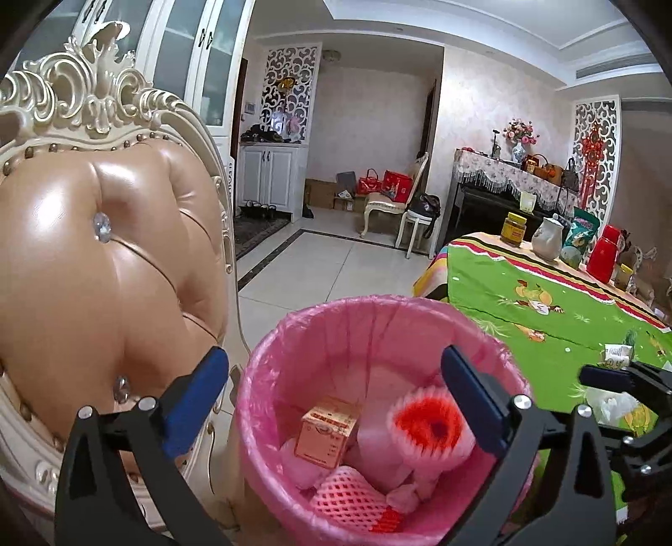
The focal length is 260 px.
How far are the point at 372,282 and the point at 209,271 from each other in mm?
1830

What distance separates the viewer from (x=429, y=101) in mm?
2897

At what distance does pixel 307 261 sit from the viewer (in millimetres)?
2276

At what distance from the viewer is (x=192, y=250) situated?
0.266 m

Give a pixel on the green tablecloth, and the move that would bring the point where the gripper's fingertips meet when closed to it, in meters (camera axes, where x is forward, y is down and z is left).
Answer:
(525, 319), offset (0.208, 0.037, -0.313)

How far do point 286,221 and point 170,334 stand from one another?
10.067 ft

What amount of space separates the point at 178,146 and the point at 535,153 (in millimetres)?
3237

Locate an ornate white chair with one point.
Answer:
(104, 269)

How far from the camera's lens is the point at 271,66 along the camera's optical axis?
8.425ft

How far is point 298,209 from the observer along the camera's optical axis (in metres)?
3.280

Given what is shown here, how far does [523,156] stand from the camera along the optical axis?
200.7 cm

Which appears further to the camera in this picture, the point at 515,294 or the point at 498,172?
the point at 498,172

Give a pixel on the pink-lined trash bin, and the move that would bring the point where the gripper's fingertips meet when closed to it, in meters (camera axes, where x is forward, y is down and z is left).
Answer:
[268, 361], offset (0.057, 0.031, 0.051)

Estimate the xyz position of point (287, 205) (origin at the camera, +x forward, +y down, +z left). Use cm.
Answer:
(314.2, -89.7, 61.1)

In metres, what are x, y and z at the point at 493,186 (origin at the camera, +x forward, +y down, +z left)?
(2.112, -0.895, -1.572)

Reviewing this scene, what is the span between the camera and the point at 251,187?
309.0 centimetres

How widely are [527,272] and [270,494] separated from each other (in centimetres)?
71.2

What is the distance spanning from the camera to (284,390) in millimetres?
220

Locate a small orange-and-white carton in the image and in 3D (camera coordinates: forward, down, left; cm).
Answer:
(327, 435), at (22.6, 16.0, 0.8)

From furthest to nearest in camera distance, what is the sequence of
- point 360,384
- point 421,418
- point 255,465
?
point 360,384 → point 421,418 → point 255,465

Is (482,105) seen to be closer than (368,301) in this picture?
No
